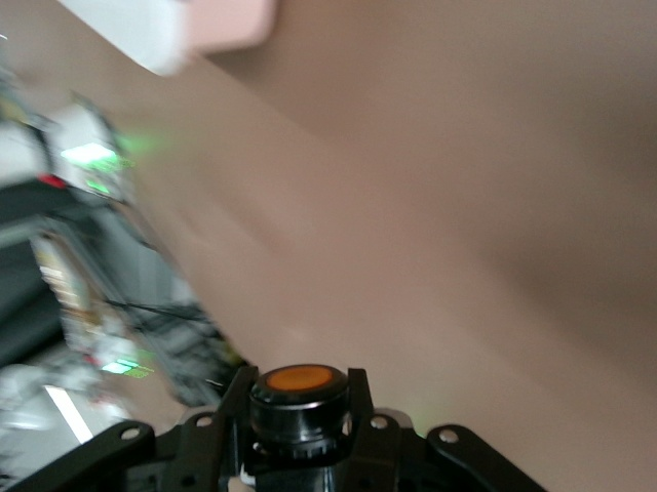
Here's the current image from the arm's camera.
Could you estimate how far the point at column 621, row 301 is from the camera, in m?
About 0.335 m.

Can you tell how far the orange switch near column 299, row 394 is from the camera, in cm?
Roughly 15.0 cm from the viewpoint.

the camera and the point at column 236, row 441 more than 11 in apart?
No.

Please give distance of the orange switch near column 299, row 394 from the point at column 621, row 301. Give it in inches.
I'd say 12.5 in.

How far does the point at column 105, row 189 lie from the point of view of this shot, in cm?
The camera is 98.6 cm from the point at column 105, row 189.

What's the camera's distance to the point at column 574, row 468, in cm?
That's 42.5 cm.

